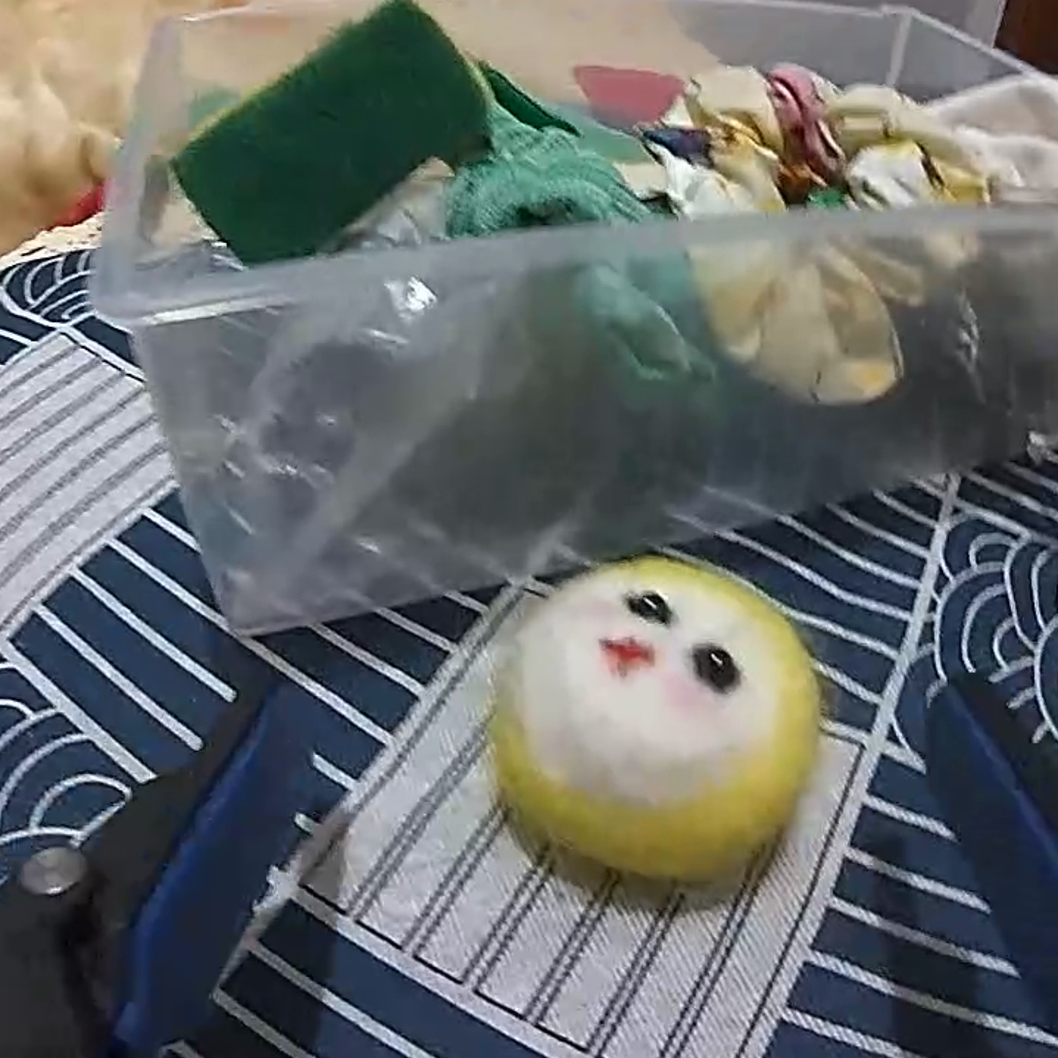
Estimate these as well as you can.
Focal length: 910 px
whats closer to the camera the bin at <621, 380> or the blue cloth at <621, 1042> the blue cloth
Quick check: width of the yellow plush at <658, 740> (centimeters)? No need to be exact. 5 centimeters
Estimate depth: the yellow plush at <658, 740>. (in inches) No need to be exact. 4 inches
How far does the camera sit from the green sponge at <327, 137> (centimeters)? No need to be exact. 17 centimeters
